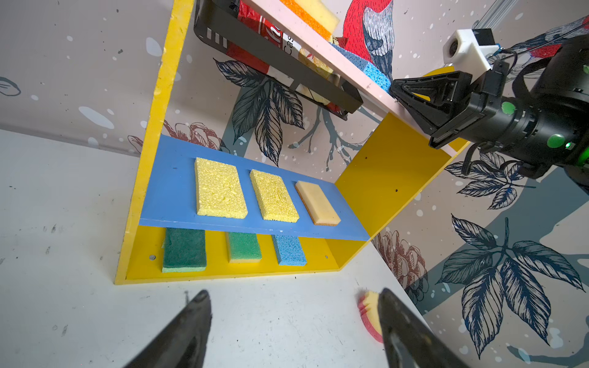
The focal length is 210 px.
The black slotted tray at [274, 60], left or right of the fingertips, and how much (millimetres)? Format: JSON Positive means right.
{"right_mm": -36}
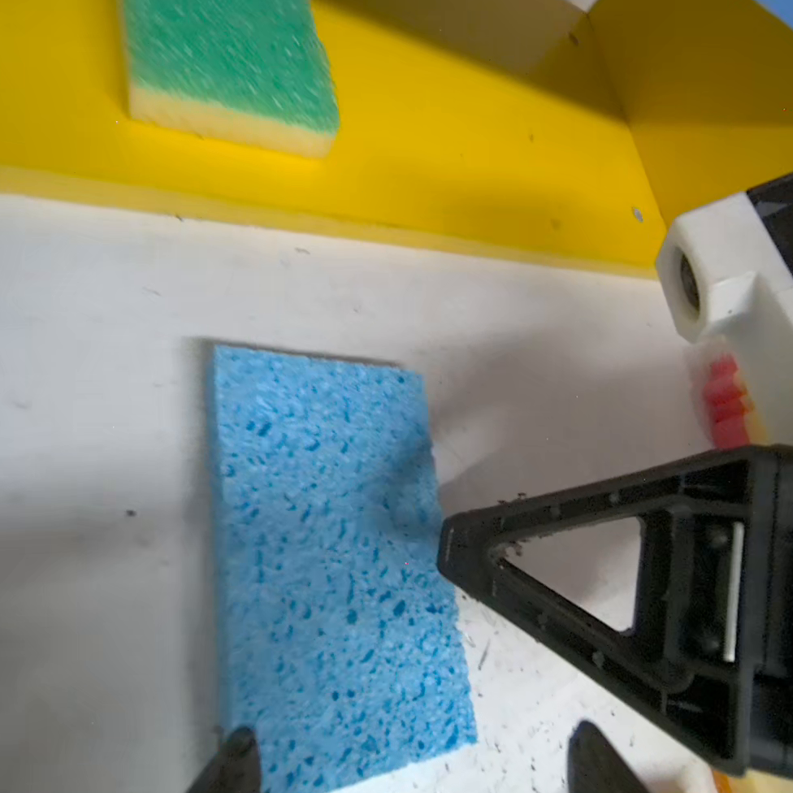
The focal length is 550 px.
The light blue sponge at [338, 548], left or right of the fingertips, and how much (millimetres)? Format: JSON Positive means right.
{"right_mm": -23}
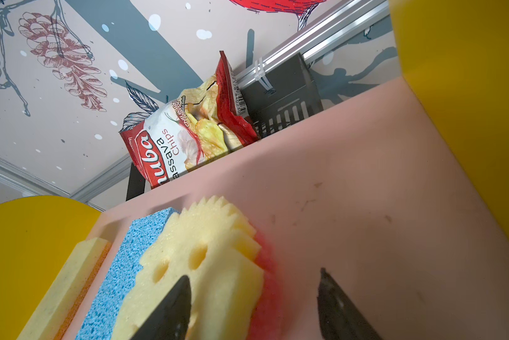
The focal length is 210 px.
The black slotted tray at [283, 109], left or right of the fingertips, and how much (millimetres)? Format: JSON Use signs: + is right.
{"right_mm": 43}
